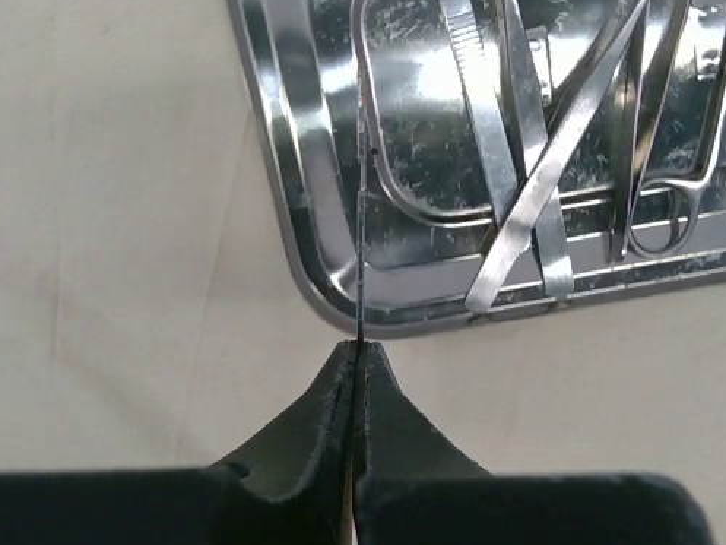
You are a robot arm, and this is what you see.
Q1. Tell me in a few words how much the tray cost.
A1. Can't tell from the photo.

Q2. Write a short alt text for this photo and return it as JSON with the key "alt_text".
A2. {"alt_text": "A dark gripper holding a thin rod over a shiny metal tray of metal instruments on a pale surface"}

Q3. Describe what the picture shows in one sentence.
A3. A dark gripper at the bottom of the view points a thin, straight object toward a shiny metal tray holding several metal instruments, on a pale surface.

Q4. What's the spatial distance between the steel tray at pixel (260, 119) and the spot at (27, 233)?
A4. Around 3.8 in, point to point.

